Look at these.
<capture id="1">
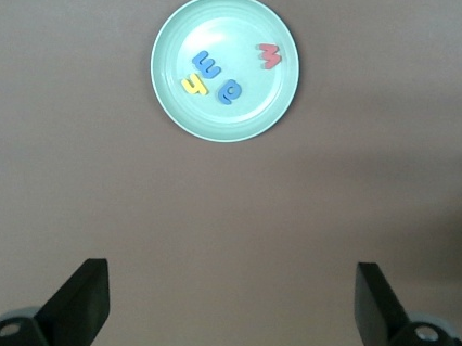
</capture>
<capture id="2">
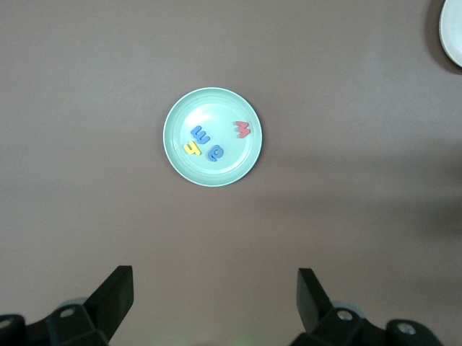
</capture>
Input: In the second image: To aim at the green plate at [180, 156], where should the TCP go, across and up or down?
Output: 0.101 m left; 0.067 m up
